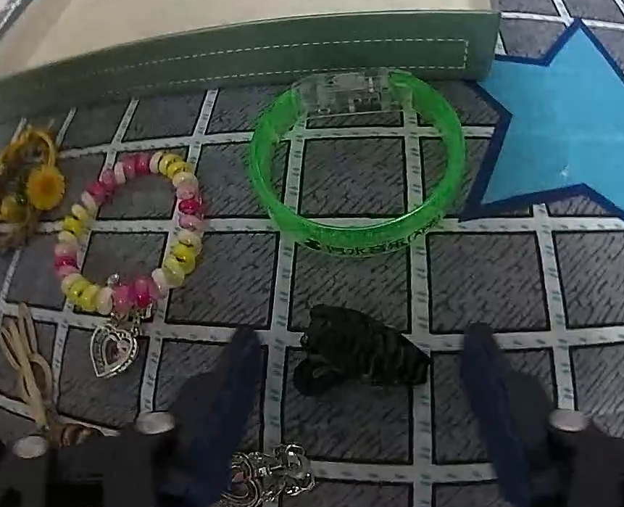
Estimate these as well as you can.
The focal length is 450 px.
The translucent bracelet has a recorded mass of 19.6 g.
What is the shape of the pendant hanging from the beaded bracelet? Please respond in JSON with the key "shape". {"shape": "heart"}
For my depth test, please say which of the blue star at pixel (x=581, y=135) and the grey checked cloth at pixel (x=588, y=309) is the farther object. That's the blue star.
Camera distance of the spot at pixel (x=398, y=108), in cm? 16.3cm, roughly.
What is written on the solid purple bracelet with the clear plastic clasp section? The bracelet with the clear plastic section is green rather than purple, and the dark lettering on it is not clearly legible.
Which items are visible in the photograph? The photograph shows several bracelets and other pieces of jewellery, a dark bundled item, a star cut-out and part of a box or tray on a checked surface.
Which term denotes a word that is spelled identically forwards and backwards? A palindrome
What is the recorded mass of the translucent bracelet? 19.6 g
